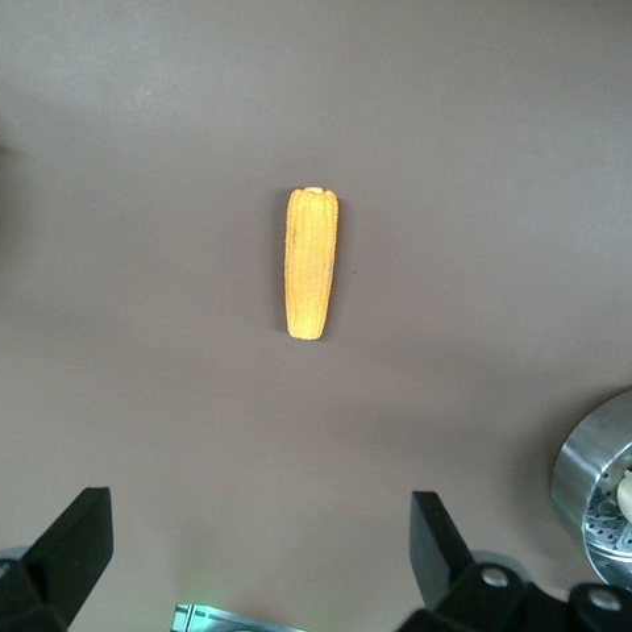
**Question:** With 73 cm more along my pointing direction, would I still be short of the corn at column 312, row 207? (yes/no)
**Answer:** no

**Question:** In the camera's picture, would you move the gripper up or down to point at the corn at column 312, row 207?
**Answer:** up

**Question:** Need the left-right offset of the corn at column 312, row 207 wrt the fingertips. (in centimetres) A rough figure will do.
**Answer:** 3 cm right

